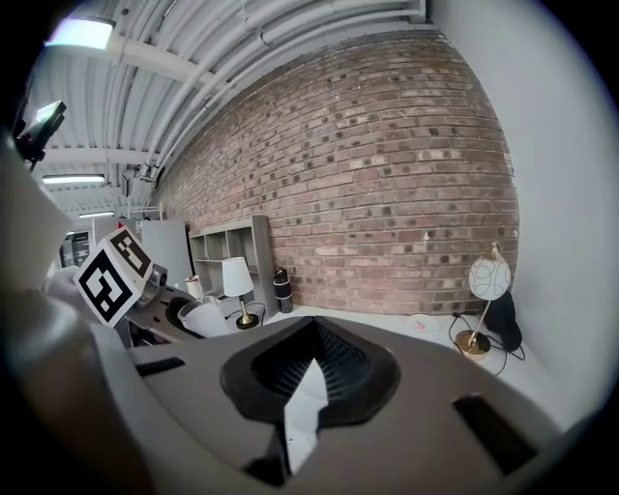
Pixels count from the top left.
Input: Which has the larger distance to the camera, the spot at pixel 261,209 or the spot at pixel 422,168?
Output: spot at pixel 261,209
Input: How far away from the viewer does the spot at pixel 416,145 sit, in cm? Leave out the unit.
Output: 48.8
Input: Ranking the spot at pixel 327,300 and the spot at pixel 365,202 by distance from the camera, which comes out farther?
Output: spot at pixel 327,300
Input: In this picture, how far from the camera is the spot at pixel 198,209, in cm? Leave out the unit.
Output: 127.0
Input: Tell me the distance from the camera to the spot at pixel 295,377. Give it in cm. Leave out the unit.
Output: 7.4
Input: how far is the spot at pixel 261,209 from the spot at pixel 198,209 in real life
Give it in cm. Leave out the unit.
Output: 95.4
